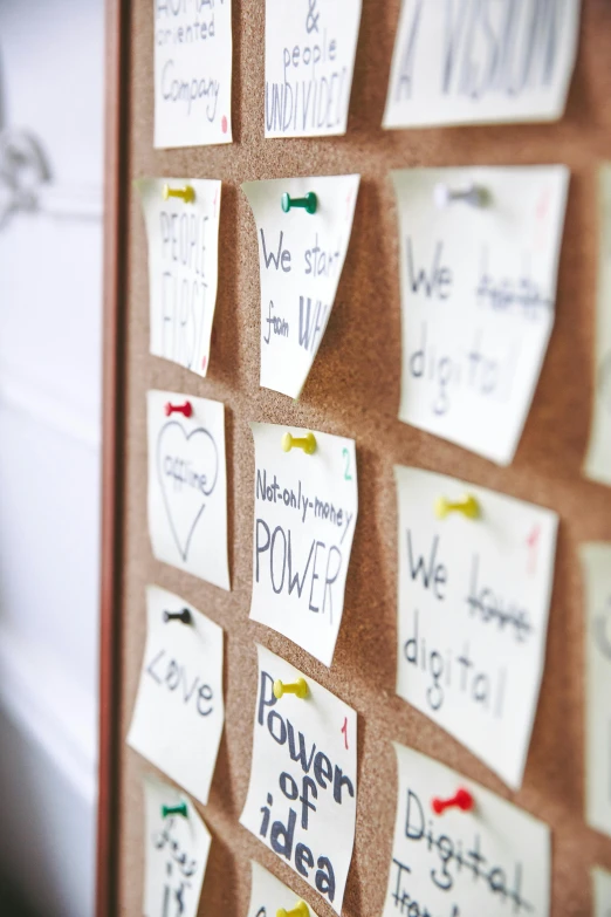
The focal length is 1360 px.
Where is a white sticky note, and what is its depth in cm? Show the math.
Location: (474, 615)
Opposite edges: (455, 479), (512, 786)
Size in the image = √((512 - 455)² + (786 - 479)²) = 312 px
Actual size ≈ 8.2 cm
Distance = focal length · actual size / size in the image = 1360 · 8.2 / 312 = 35.7 cm
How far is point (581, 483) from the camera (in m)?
0.335
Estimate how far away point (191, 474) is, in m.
0.464
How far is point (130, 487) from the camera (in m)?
0.507
